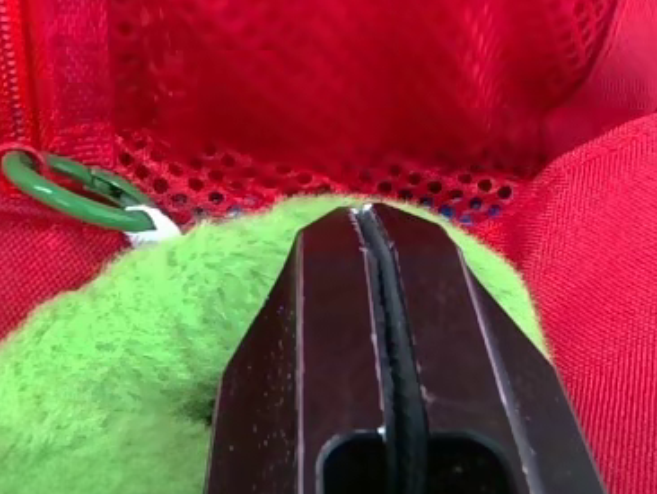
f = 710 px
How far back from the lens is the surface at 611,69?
5.6 inches.
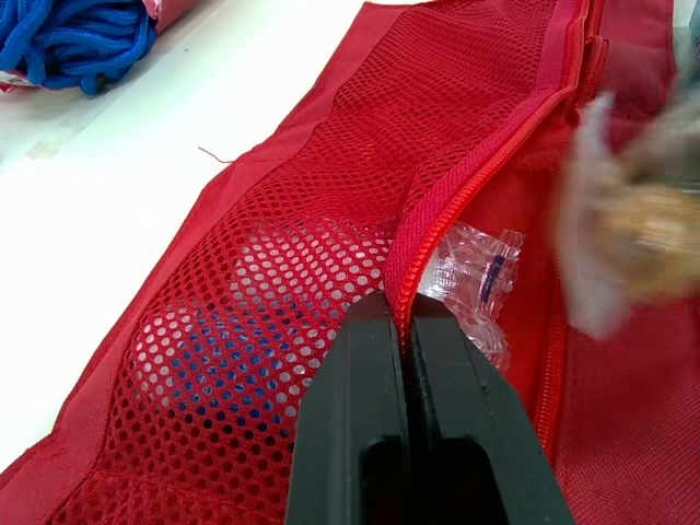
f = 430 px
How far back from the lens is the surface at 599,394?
4.6 inches.
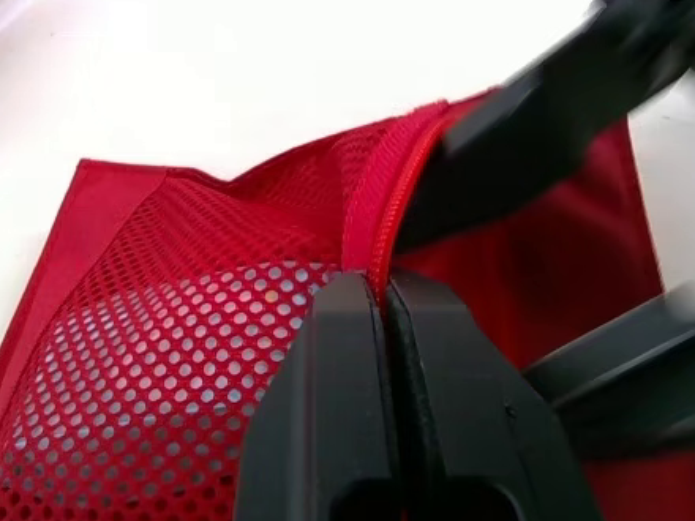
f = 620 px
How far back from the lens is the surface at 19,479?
4.6 inches.
